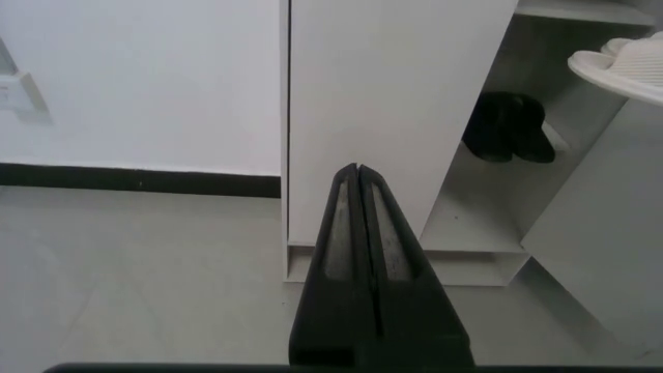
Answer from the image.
camera range to the point at (639, 208) (centimetres) = 44.1
camera range to the point at (235, 161) (centimetres) = 75.9
camera range to the point at (581, 125) (centimetres) = 51.4
camera range to the point at (215, 228) (centimetres) = 74.8
camera range to the point at (157, 50) (centimetres) = 59.7
camera range to the point at (139, 241) (centimetres) = 70.9
the point at (285, 123) camera range (centimetres) = 40.5
